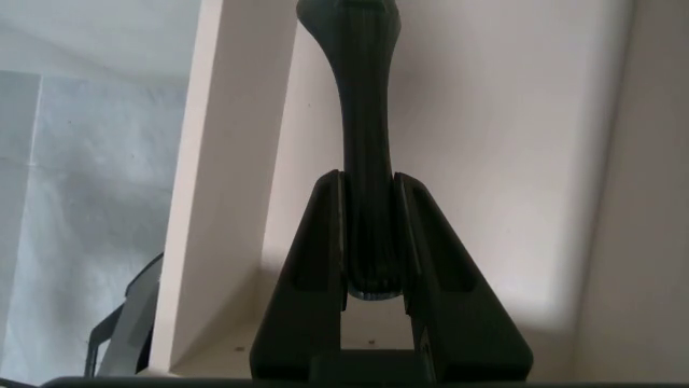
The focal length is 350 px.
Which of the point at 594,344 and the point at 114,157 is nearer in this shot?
the point at 594,344

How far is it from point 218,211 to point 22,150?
39.01 inches

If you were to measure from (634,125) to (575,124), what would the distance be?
67mm

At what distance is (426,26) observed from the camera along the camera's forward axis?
38.1cm

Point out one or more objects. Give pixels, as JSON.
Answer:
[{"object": "black utensil", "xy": [361, 128]}]

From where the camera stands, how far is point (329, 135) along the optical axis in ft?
1.293

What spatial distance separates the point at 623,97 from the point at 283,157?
1.100 ft

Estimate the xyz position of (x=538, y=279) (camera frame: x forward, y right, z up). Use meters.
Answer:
(0.351, 0.198, -0.086)

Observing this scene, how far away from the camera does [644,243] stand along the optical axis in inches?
9.89

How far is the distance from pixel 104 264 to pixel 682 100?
3.783 ft

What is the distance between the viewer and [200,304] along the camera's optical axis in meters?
0.293

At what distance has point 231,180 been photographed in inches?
12.39

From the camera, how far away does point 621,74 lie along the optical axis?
313 millimetres

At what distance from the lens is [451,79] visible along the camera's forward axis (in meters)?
0.375

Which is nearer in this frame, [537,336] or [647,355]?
[647,355]

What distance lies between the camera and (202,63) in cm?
26.0

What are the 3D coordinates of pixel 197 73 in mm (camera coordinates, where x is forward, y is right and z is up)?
(261, -109, 90)
